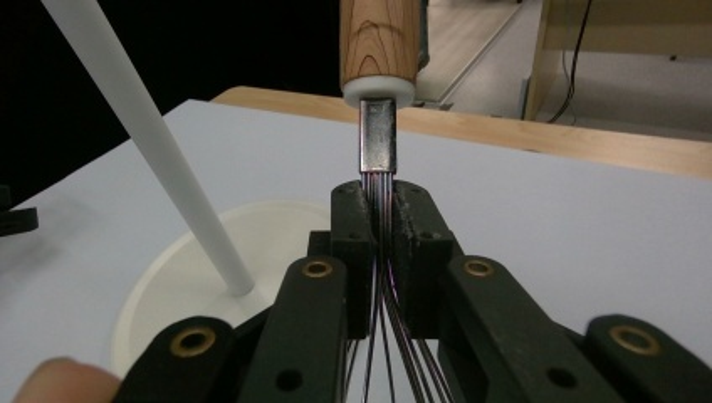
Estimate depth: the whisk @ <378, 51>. 9.6 cm.
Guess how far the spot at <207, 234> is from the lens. 24.6 cm.
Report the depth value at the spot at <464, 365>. 6.9 cm.
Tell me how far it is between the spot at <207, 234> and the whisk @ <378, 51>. 19.4 cm.
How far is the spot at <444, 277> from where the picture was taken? 7.5 cm.
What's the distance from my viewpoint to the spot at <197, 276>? 31.5 cm.
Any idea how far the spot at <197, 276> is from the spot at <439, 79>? 204.8 cm.
